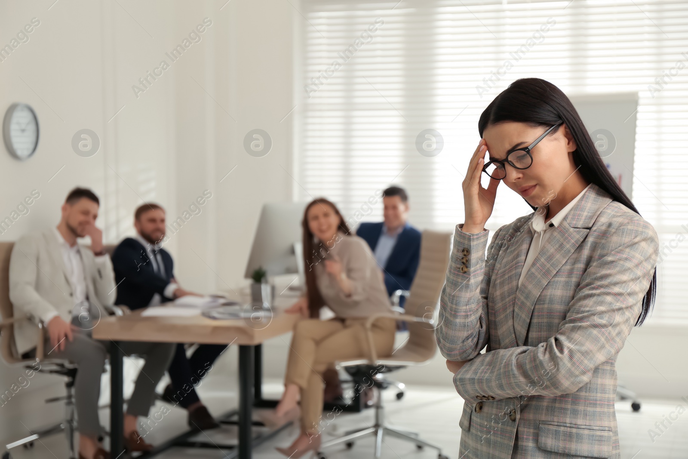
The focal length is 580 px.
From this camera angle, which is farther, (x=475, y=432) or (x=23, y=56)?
(x=23, y=56)

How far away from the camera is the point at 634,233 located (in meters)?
1.01

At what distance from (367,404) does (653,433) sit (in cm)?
165

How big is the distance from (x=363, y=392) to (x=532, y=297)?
93.3 inches

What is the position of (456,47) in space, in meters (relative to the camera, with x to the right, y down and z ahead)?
(0.64, -1.03, 3.31)

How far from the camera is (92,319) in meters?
3.21

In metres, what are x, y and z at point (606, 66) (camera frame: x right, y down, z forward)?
(1.48, -0.92, 3.29)

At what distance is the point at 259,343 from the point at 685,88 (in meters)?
2.74

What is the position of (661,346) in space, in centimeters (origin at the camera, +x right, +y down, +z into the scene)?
(188, 69, 344)

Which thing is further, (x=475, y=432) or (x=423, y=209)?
(x=423, y=209)

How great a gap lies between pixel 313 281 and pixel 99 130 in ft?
5.08

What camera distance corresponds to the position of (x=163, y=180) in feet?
11.4

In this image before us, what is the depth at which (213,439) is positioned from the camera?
3355 mm

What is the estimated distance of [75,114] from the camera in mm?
3355

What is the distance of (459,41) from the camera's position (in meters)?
3.31

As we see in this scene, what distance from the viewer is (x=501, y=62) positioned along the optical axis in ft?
10.8

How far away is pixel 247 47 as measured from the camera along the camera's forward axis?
3.43 meters

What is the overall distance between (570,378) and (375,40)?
2.75 m

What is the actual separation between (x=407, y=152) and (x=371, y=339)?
1081 mm

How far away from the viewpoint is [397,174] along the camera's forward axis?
3.36 m

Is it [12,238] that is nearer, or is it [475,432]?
[475,432]
